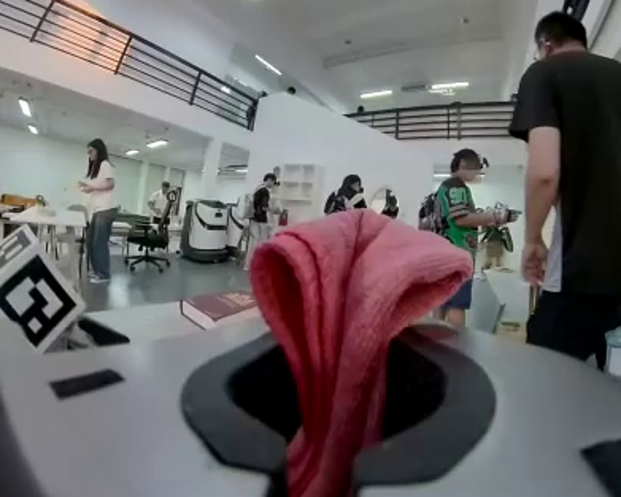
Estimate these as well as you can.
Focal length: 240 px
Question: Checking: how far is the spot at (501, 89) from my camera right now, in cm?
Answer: 396.0 cm

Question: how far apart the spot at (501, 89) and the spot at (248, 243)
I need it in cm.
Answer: 694.9 cm

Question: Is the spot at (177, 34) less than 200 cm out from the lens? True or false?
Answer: False

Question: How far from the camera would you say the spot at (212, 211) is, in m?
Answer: 3.939 m

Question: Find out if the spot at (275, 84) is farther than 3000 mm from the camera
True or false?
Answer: True

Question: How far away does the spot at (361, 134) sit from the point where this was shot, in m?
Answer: 3.414 m

